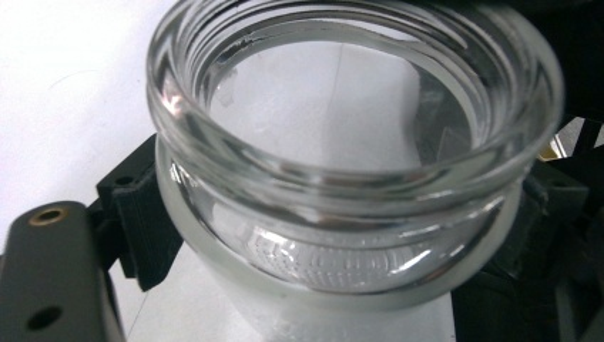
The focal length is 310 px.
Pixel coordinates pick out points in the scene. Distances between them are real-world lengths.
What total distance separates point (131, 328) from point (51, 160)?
0.151 meters

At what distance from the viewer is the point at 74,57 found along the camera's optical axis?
1.021 feet

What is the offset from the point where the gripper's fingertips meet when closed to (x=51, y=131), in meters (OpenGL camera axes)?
(-0.213, 0.028, -0.148)

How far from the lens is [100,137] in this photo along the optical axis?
0.258 metres

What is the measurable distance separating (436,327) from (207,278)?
155 millimetres

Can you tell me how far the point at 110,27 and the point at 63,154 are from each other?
0.184 metres

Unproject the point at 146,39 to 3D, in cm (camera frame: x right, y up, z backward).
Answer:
(-17.4, 14.7, -34.1)

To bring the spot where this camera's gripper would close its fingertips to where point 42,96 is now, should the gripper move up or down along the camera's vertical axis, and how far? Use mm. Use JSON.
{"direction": "up", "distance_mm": 63}

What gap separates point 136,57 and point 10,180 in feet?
0.536

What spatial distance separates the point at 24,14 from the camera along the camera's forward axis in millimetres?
343

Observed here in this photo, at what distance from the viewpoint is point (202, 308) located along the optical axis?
0.633 ft

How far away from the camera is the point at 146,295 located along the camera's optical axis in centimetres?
19.3

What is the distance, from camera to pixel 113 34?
34.0 centimetres

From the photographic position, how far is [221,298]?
19.8 cm

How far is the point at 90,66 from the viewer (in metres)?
0.306

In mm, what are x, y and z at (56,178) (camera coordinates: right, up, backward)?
(-186, -6, -231)

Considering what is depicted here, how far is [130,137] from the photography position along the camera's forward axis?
0.261 metres

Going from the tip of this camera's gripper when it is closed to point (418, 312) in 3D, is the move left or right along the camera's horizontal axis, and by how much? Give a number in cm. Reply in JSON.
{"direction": "right", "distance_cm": 7.4}

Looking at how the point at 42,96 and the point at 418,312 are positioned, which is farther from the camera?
the point at 42,96

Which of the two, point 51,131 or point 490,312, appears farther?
point 51,131

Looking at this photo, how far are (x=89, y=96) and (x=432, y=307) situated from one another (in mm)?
337

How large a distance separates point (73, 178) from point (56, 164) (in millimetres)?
21

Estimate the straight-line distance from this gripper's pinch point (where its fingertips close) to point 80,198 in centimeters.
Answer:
20.5

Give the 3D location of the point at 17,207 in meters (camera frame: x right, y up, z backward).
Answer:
(-0.199, -0.025, -0.215)
